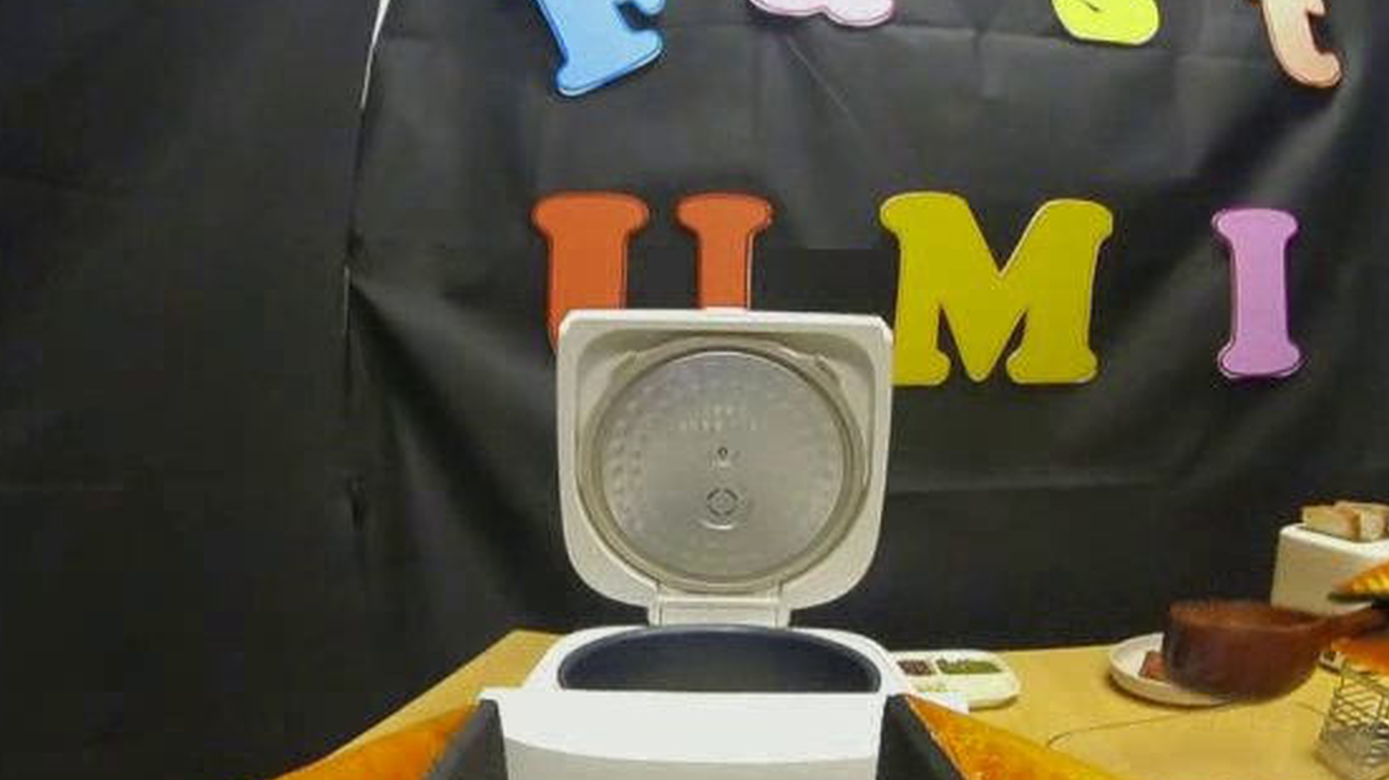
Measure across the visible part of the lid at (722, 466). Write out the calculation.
True size: about 23.4 cm
Edge pixels: (559, 466), (884, 466)
Apparent size = 884 - 559 = 325 px
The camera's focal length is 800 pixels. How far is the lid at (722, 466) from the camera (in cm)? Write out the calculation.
Depth = focal length * true size / apparent size = 800 * 23.4 / 325 = 57.6 cm
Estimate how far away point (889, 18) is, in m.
1.119
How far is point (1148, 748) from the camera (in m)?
0.566
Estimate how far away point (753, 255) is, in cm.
110.9
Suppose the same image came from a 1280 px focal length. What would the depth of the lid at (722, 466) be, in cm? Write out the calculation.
Depth = focal length * true size / apparent size = 1280 * 23.4 / 325 = 92.2 cm
